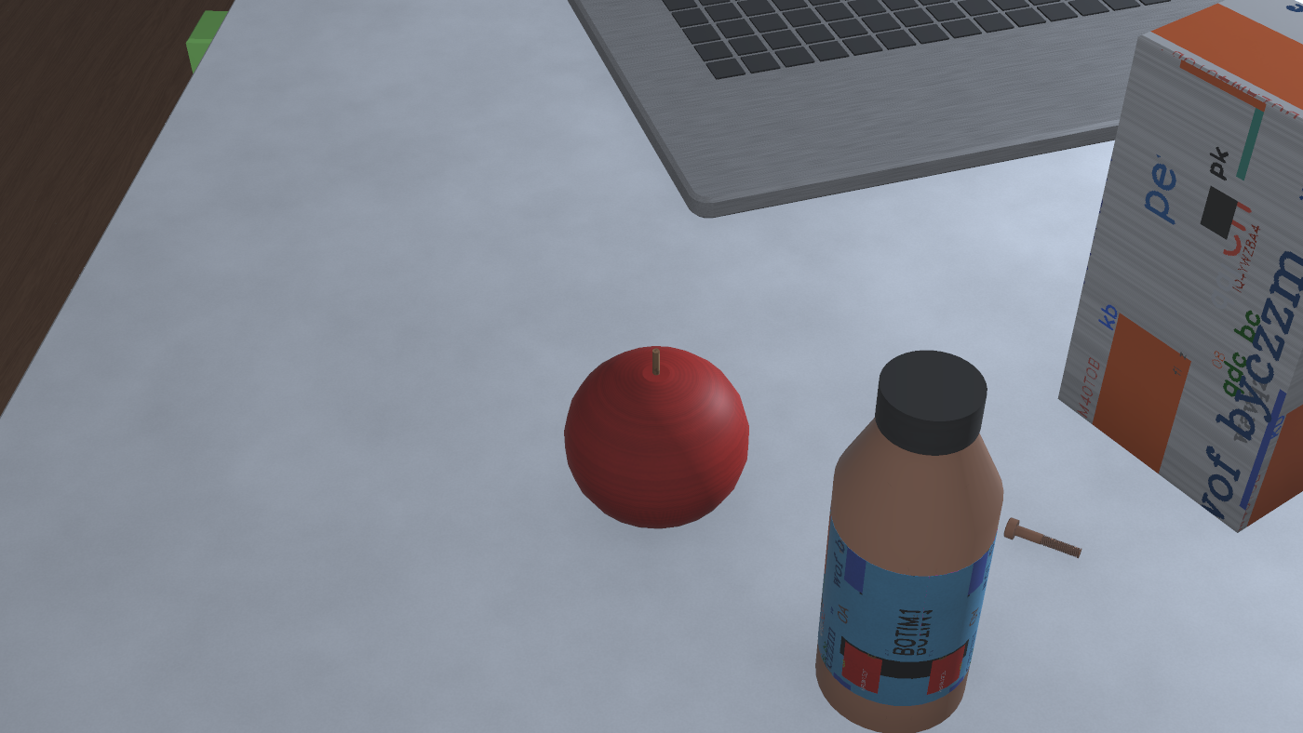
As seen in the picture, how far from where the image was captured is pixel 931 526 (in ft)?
1.427

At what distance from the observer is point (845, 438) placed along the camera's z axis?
0.599m

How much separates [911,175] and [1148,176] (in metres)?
0.208

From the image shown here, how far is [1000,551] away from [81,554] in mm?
332

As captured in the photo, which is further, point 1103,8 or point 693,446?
point 1103,8

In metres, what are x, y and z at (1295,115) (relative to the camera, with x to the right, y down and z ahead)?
(0.196, -0.077, 0.470)

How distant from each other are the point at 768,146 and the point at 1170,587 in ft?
0.967

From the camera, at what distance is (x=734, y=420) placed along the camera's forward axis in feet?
1.767

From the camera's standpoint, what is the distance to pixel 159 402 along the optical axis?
0.619m

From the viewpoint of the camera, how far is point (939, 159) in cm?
72.8

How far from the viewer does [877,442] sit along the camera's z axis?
0.438 m

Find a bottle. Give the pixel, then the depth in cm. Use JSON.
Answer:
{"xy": [909, 549], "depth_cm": 43.8}

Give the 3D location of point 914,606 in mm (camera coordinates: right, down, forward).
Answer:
(78, 71, 454)

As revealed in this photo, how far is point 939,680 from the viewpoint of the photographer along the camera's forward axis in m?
0.480

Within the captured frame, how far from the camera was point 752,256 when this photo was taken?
0.689 metres

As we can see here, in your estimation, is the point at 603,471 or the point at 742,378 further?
the point at 742,378

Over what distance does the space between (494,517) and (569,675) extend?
79 mm

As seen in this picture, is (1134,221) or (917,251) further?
(917,251)
